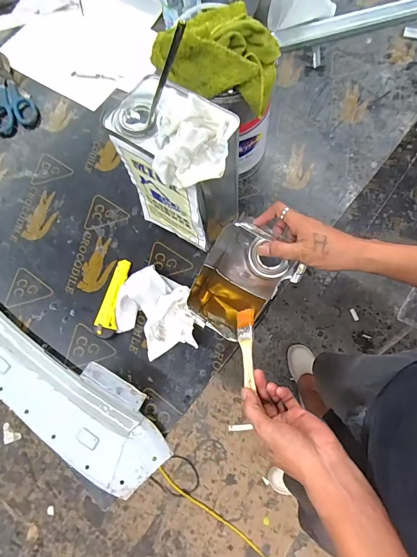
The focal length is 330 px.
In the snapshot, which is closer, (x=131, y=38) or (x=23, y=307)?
(x=23, y=307)

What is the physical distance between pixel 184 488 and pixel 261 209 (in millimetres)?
1116

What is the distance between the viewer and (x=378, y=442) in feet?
1.136

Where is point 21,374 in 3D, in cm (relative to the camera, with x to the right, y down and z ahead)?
(-31.3, 15.9, 55.5)

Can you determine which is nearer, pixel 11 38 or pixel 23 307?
pixel 23 307

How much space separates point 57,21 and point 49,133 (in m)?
0.365

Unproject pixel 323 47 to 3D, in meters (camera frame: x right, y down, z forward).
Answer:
(0.266, -0.531, 0.736)

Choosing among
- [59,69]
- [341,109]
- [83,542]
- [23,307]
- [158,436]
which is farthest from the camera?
[83,542]

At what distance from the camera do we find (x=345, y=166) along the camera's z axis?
651 millimetres

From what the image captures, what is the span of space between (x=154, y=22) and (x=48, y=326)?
2.557 ft

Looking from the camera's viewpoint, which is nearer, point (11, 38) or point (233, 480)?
point (11, 38)

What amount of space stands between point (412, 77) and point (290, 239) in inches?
21.07

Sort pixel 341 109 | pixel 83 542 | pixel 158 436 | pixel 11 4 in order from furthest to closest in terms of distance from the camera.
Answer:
pixel 83 542 → pixel 11 4 → pixel 341 109 → pixel 158 436

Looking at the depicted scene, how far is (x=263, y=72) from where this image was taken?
1.507 feet

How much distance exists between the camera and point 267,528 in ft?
3.947

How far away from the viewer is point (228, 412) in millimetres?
1312

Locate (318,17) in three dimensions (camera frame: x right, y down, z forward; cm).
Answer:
(25.7, -60.6, 74.1)

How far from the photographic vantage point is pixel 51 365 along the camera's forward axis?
1.818 feet

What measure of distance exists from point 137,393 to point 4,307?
1.072 ft

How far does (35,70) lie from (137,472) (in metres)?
0.910

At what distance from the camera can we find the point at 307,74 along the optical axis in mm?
720

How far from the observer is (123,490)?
49.7 cm

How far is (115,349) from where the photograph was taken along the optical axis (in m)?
0.570
